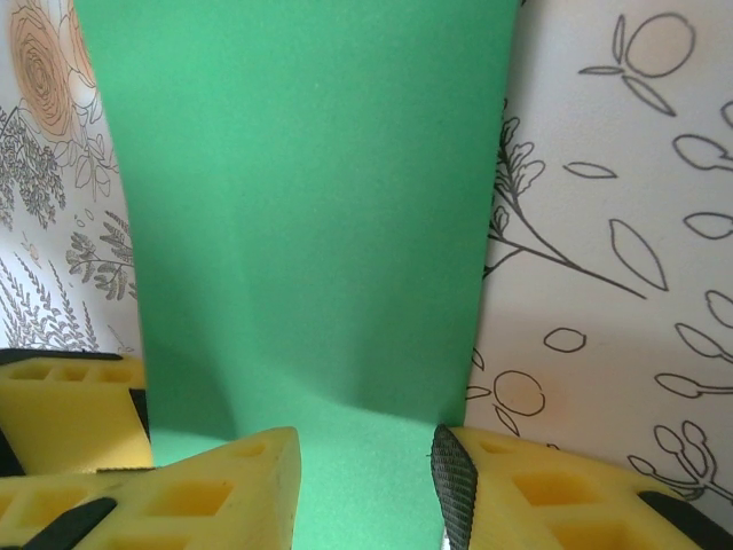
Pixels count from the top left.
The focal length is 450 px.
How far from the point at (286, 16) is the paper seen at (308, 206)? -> About 1.3 inches.
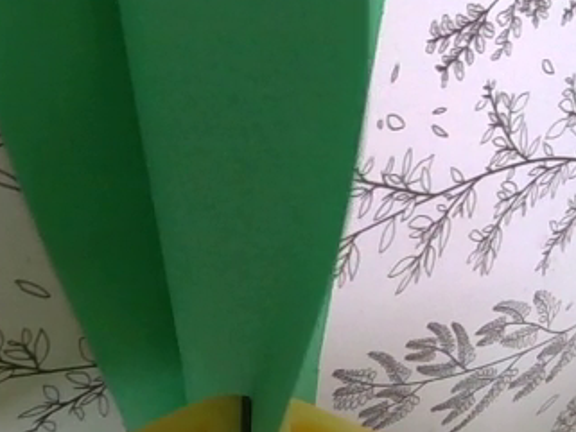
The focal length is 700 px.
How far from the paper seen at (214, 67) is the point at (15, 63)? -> About 1.1 inches.
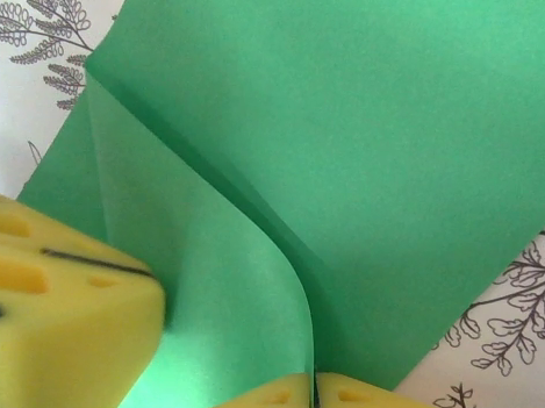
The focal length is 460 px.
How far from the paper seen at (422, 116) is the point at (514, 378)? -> About 1.9 inches.
